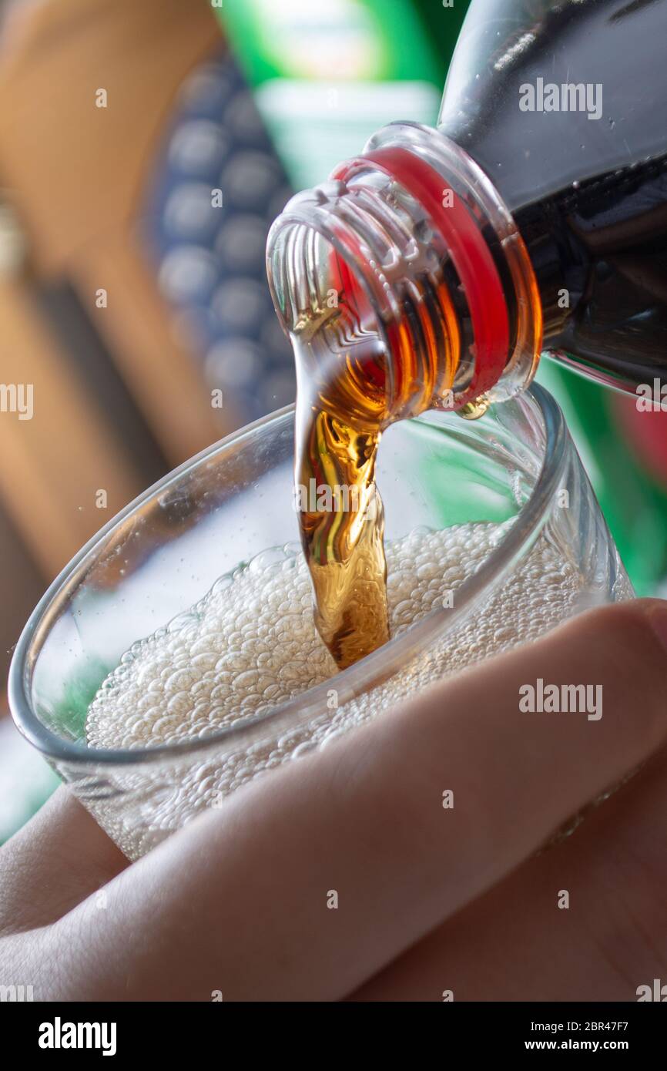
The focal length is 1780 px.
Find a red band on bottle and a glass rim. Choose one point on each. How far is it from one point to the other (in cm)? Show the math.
Red band on bottle: pixel (460, 254), depth ≈ 20.0 cm
Glass rim: pixel (312, 696), depth ≈ 19.3 cm
Gap in the image plane ≈ 5.2 cm
Depth gap = 20.0 − 19.3 = 0.7 cm
Distance = √(gap in the image plane² + depth gap²) = √(5.2² + 0.7²) = 5.2 cm
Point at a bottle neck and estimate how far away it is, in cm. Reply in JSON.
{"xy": [410, 273], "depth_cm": 20.3}
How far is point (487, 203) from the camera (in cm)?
20.5
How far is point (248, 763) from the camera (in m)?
0.203
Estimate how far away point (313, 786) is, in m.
0.193
